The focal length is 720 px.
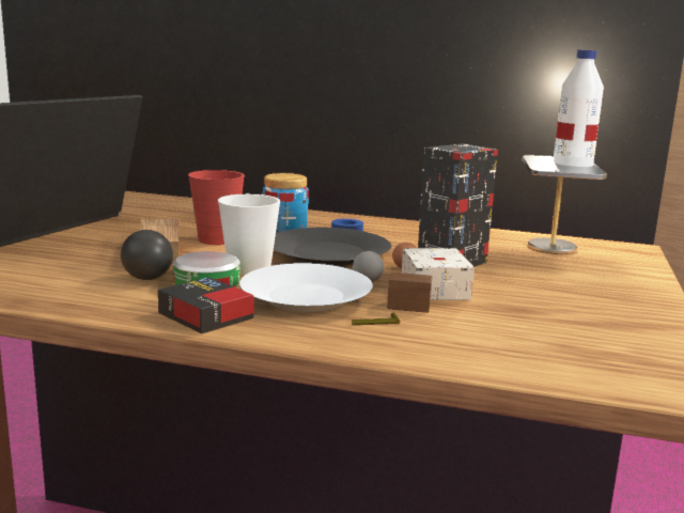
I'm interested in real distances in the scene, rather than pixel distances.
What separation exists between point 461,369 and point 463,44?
0.845 m

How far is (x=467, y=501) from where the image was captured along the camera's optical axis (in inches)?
64.67

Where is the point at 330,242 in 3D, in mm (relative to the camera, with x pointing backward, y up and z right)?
(-1175, 23, -18)

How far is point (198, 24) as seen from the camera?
1.528 metres

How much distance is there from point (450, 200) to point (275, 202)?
0.815 ft

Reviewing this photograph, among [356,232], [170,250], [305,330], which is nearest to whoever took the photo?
[305,330]

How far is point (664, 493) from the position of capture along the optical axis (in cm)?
209.5

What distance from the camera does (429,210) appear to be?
105.1cm

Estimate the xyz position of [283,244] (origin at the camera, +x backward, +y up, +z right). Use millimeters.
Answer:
(-1128, 19, -90)

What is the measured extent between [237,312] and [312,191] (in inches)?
29.63

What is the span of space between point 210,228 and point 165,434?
2.894 feet

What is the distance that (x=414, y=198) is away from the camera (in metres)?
1.493

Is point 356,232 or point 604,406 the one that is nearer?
point 604,406

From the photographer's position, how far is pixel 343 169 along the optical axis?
1520mm

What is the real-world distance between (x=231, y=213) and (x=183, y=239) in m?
0.222

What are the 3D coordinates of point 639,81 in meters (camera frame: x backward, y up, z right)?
(-1.314, 0.323, 0.550)

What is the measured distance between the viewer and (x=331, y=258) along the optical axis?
108.7 centimetres

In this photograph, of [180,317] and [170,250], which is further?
[170,250]

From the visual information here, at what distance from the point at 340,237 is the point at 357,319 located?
341 mm

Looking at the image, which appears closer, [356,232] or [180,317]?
[180,317]

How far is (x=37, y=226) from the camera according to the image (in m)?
1.144

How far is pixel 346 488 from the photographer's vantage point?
1.725 metres

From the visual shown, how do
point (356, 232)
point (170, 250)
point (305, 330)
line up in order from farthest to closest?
point (356, 232), point (170, 250), point (305, 330)
